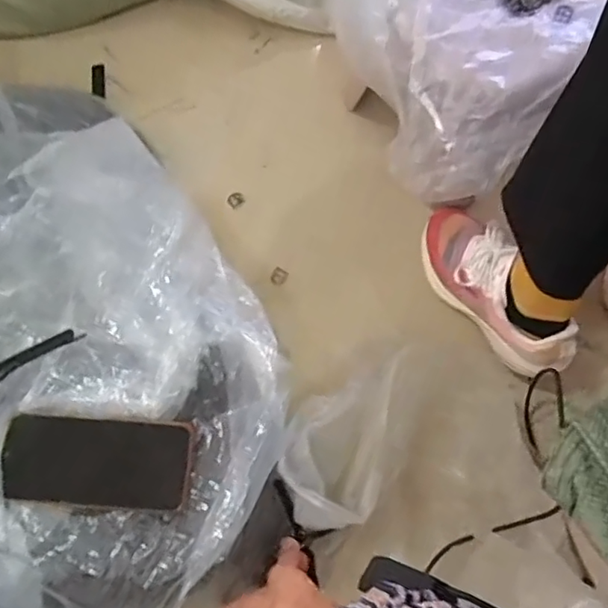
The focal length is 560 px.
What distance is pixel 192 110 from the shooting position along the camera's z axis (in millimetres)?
784

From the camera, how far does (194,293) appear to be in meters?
0.53

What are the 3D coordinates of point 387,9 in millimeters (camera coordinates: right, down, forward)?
(87, -308, 585)

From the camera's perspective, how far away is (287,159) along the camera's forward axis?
764 mm

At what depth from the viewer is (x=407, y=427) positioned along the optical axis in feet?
2.05

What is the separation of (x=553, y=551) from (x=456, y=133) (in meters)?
0.41

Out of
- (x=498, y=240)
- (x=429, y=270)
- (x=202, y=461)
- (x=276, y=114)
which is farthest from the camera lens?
(x=276, y=114)

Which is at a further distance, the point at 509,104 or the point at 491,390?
the point at 491,390

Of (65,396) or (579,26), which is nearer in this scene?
(65,396)

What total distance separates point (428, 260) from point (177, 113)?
404 millimetres

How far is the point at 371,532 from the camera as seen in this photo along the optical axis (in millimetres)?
618

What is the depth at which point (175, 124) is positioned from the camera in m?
0.78

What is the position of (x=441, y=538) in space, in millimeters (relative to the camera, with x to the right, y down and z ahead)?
(151, 257, 611)

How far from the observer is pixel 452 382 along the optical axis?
66.1 cm

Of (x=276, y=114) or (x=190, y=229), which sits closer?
(x=190, y=229)

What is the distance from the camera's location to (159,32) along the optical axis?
2.644ft

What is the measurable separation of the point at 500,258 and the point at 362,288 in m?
0.18

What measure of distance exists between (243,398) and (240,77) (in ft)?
1.63

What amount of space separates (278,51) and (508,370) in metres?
0.54

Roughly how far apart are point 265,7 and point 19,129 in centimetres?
35.9

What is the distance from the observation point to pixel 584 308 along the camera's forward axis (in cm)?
69.9

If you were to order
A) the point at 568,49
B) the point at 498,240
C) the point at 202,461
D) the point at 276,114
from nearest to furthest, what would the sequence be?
the point at 202,461, the point at 568,49, the point at 498,240, the point at 276,114

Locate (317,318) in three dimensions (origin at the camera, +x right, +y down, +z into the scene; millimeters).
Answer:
(18, 19, 712)
